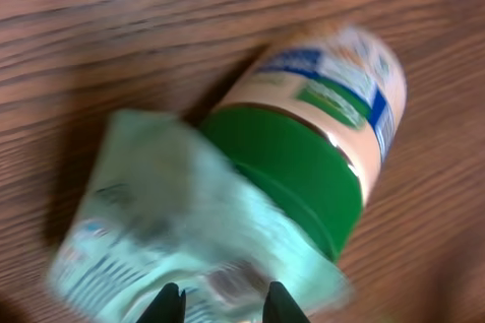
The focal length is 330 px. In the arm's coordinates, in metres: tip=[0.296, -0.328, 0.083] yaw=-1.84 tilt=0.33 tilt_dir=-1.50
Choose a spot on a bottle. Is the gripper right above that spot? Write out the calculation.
Bottle: at (301, 125)
Going straight down, the gripper lands at: (166, 191)
Offset right in the image ~ 0.044 m
Offset up in the image ~ 0.042 m
Image right, in the arm's axes = (cos(yaw), sin(yaw)) = (cos(-1.84), sin(-1.84)) = (-0.266, -0.964)
Image up, in the arm's axes = (-sin(yaw), cos(yaw)) = (0.964, -0.266)
Move = offset right * image right + offset up * image up = 0.044 * (-0.266, -0.964) + 0.042 * (0.964, -0.266) = (0.029, -0.054) m
Target = tip + move = (0.296, -0.328) + (0.029, -0.054) = (0.325, -0.382) m
Length of the move = sqrt(0.029**2 + (-0.054)**2) = 0.061 m
Lined up (within 0.02 m)? 0.061 >= 0.02, so no
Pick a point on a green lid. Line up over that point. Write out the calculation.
Green lid: at (281, 153)
Going straight down, the gripper lands at: (166, 191)
Offset right in the image ~ 0.035 m
Offset up in the image ~ 0.032 m
Image right, in the arm's axes = (cos(yaw), sin(yaw)) = (cos(-1.84), sin(-1.84)) = (-0.266, -0.964)
Image up, in the arm's axes = (-sin(yaw), cos(yaw)) = (0.964, -0.266)
Move = offset right * image right + offset up * image up = 0.035 * (-0.266, -0.964) + 0.032 * (0.964, -0.266) = (0.022, -0.042) m
Target = tip + move = (0.296, -0.328) + (0.022, -0.042) = (0.318, -0.370) m
Length of the move = sqrt(0.022**2 + (-0.042)**2) = 0.047 m
Lined up to begin with (within 0.02 m)? 0.047 >= 0.02, so no
